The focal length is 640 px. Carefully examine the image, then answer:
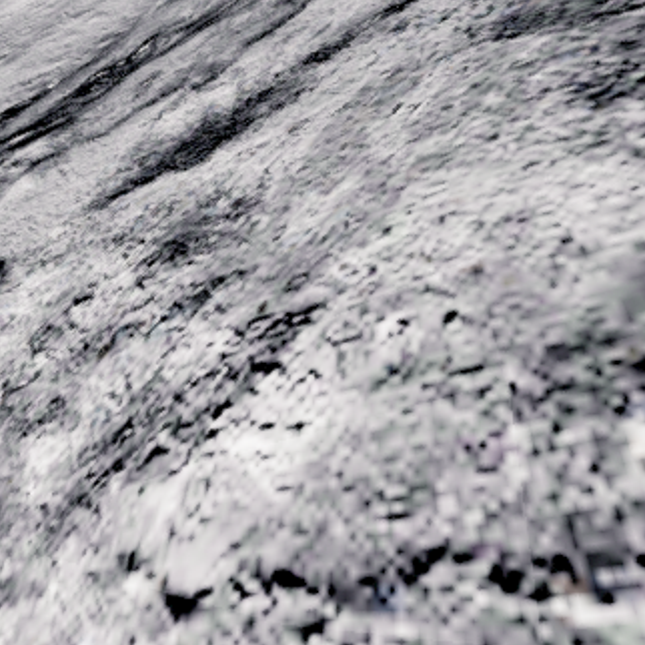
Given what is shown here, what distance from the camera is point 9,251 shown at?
10.5 feet

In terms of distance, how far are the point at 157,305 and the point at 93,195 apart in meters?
1.42

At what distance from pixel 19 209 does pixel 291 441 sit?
9.76 feet

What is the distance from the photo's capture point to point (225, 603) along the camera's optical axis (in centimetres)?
140

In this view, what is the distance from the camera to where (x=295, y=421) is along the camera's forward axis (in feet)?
5.08

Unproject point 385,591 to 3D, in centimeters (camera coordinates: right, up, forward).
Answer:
(10, -46, 126)

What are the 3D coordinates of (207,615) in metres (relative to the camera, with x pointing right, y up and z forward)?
(-0.24, -0.58, 1.41)

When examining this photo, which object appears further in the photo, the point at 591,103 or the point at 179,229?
the point at 179,229

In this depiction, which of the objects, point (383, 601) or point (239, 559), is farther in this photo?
point (239, 559)

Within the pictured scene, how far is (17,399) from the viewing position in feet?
7.64

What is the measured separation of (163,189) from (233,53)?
1.56m

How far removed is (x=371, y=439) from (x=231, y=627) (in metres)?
0.46

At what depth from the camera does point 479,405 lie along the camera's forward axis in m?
1.35

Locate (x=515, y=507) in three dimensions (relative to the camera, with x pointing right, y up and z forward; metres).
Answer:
(0.32, -0.30, 1.22)

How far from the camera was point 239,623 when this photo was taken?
137 cm

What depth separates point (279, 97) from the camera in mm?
2898

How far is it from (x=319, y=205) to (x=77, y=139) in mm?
2997

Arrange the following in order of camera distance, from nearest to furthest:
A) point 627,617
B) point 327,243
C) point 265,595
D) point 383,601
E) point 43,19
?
point 627,617
point 383,601
point 265,595
point 327,243
point 43,19

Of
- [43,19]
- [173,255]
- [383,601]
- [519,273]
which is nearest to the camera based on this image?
[383,601]

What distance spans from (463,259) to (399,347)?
0.88 feet

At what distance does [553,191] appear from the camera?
1568 millimetres

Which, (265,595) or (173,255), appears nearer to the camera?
(265,595)

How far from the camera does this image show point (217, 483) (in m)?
1.56
